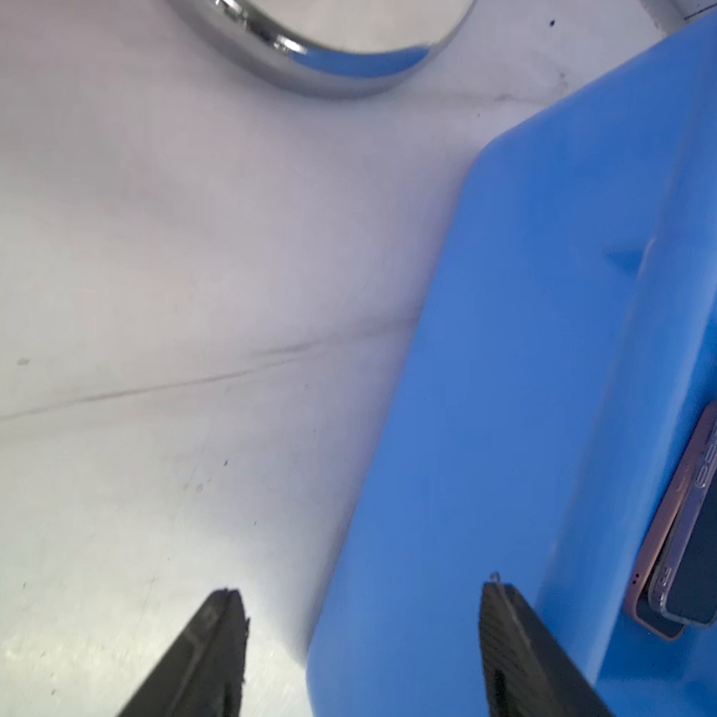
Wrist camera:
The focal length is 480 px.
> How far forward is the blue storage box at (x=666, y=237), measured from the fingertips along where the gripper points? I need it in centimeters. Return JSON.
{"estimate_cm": 3.6}
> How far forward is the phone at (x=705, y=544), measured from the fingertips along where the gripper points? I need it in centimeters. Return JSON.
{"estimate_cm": 14.7}
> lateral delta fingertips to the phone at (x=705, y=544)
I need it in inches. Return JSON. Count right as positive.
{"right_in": 8.8}
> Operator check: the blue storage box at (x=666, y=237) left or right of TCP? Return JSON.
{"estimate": "right"}
